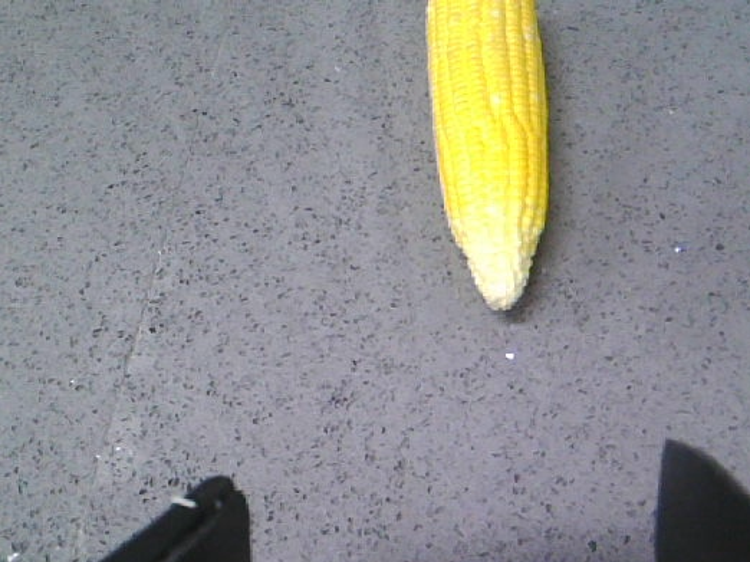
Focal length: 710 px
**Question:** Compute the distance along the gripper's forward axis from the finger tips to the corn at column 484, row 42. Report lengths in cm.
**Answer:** 22.4 cm.

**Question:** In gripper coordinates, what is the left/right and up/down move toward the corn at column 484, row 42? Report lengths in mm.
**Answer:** 13 mm right, 78 mm up.

